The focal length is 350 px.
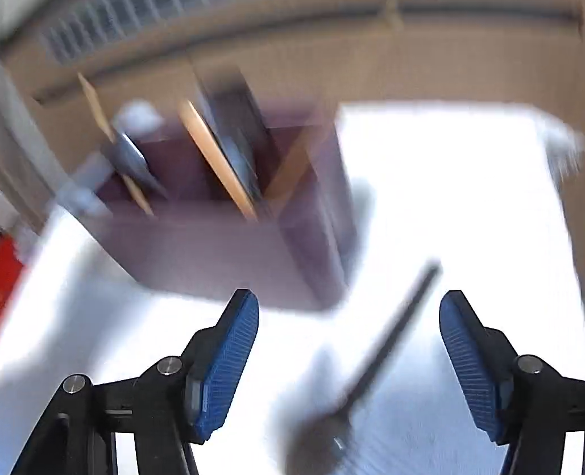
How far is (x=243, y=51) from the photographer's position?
14.34 inches

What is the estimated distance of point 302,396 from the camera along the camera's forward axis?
20.2cm

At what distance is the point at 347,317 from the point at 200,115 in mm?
164

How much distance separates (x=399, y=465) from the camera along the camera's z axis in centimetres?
15.9

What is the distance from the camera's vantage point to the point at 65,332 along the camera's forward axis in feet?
0.946

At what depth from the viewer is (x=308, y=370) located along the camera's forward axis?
212mm

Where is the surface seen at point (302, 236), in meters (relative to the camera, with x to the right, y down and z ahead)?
(0.005, 0.000, 0.171)

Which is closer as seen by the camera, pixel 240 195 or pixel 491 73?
pixel 240 195

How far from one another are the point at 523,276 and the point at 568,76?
0.233 m

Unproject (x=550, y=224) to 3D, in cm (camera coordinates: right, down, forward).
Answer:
(19.6, -0.6, 21.5)

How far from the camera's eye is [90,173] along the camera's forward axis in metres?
0.235

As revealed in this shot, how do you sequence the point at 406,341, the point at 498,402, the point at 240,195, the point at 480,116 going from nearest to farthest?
the point at 498,402, the point at 406,341, the point at 240,195, the point at 480,116

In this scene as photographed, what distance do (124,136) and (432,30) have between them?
0.298 metres

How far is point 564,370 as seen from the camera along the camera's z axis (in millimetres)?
153

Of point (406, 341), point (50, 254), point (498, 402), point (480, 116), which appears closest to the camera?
point (498, 402)

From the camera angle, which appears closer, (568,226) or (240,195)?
(240,195)

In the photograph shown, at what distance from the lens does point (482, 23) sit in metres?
0.252

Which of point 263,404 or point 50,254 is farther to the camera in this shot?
point 50,254

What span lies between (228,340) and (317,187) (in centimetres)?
9.2

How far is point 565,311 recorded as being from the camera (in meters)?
0.174

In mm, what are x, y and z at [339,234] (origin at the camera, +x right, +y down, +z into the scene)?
(30, -2, 224)

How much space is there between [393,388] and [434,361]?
1.15 inches

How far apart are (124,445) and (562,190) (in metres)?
0.547
